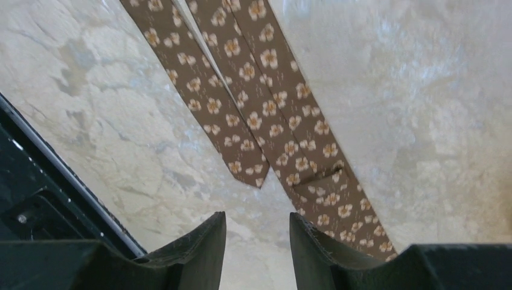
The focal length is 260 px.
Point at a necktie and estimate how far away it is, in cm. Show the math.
Location: (274, 102)
Edges: (220, 152), (312, 94)
Span in the image = sqrt((312 - 220)^2 + (152 - 94)^2) = 109 px
True span ≈ 8.6 cm
Depth = focal length * true span / span in the image = 260 * 8.6 / 109 = 20.5 cm
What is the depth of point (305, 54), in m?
0.18
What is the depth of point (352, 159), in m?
0.21
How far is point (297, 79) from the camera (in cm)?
18.3
